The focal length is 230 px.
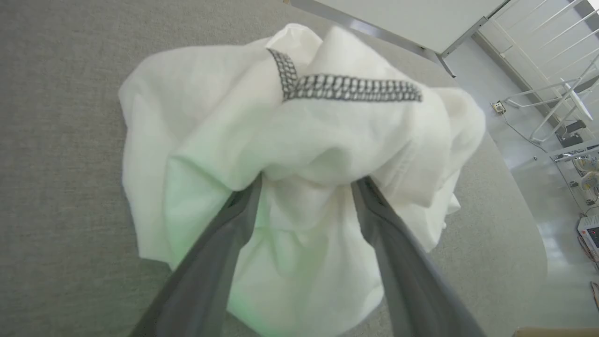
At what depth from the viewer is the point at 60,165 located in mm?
107

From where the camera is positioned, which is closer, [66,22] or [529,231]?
[66,22]

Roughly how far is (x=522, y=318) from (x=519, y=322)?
1.1cm

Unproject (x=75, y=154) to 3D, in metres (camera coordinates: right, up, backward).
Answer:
(-0.112, 0.002, -0.111)

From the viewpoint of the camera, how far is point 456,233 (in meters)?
0.239

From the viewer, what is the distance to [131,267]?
0.347 ft

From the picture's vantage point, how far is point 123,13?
6.19 inches

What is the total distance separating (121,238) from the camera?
108mm

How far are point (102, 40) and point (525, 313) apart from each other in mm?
491

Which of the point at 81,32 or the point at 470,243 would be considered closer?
the point at 81,32

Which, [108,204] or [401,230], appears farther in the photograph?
[108,204]

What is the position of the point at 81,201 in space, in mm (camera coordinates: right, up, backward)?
(-103, -20, -105)

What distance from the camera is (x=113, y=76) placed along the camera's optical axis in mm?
135

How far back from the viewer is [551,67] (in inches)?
83.12

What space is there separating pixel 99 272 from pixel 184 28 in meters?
0.172

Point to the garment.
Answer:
(186, 196)

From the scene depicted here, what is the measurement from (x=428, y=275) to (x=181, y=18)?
228 mm

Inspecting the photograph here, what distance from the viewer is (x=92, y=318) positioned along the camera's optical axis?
0.304 feet
